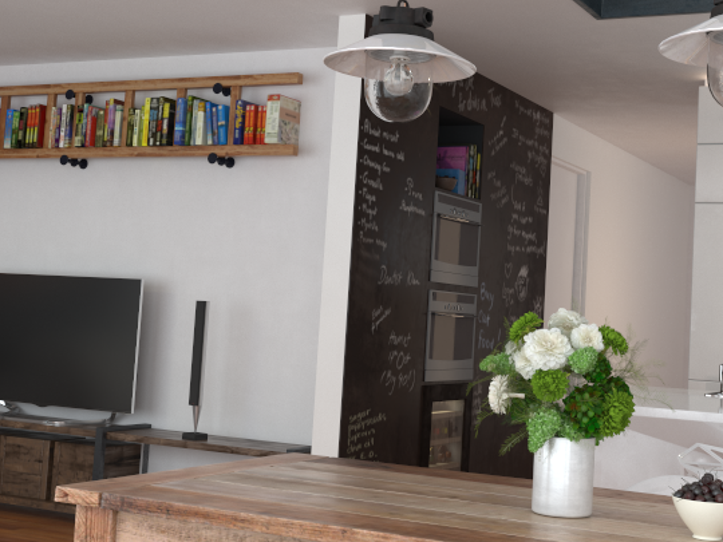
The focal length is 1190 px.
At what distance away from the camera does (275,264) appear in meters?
6.15

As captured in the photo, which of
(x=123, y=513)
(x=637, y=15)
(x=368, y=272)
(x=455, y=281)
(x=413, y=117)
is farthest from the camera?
(x=455, y=281)

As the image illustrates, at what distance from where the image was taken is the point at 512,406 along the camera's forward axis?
8.44ft

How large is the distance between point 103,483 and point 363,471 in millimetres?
711

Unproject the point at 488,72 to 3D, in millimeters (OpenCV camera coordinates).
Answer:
(692, -1085, 6431)

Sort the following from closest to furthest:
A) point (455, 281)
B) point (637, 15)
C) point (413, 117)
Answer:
point (413, 117) < point (637, 15) < point (455, 281)

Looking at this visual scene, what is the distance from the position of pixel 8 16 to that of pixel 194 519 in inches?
162

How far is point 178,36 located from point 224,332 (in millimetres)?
1542

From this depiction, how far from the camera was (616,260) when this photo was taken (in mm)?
8772

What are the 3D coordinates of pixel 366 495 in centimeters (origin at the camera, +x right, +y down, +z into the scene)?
(1, 51, 271)

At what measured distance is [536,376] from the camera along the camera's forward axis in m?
2.52

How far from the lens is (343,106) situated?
5.38 metres

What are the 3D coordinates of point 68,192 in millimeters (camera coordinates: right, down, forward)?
(-1656, -452, 6867)

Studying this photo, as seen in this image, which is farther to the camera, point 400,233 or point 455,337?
point 455,337

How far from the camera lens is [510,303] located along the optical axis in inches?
274

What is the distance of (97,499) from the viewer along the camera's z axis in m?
2.59

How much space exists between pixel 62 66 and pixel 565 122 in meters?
3.17

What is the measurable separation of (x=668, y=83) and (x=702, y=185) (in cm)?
67

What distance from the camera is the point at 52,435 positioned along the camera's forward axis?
668 cm

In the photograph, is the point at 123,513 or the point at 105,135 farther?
the point at 105,135

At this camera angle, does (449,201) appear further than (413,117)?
Yes

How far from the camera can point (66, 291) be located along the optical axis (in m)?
6.57

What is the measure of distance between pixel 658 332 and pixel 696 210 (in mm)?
3932
